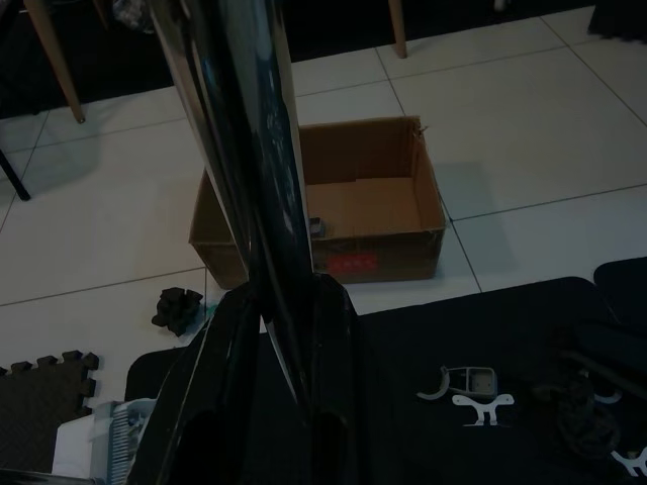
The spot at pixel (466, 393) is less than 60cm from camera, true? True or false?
false
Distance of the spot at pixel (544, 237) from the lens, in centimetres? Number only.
93
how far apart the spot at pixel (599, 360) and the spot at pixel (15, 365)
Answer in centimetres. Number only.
119
